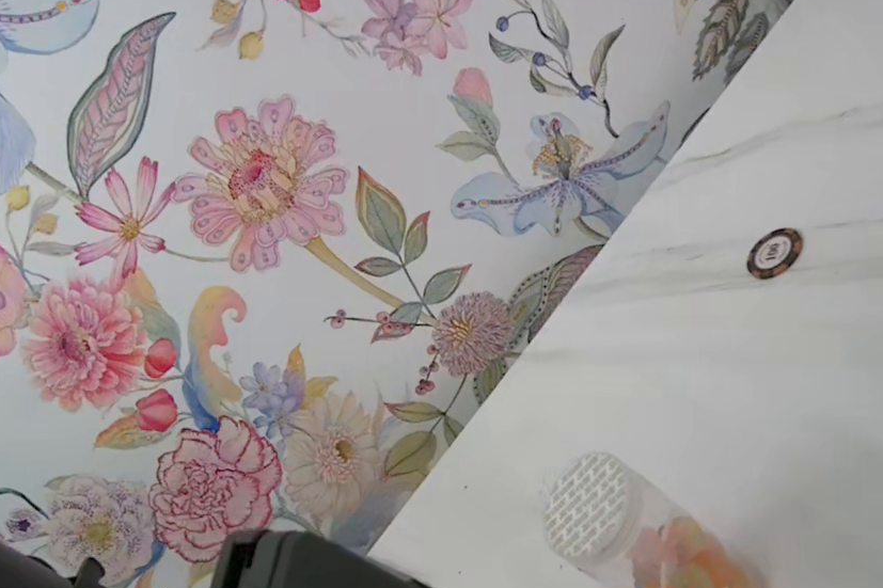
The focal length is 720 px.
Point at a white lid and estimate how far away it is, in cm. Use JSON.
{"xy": [597, 493], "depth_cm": 35.5}
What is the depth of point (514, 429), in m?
0.660
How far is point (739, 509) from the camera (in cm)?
43.1
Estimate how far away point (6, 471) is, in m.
0.695
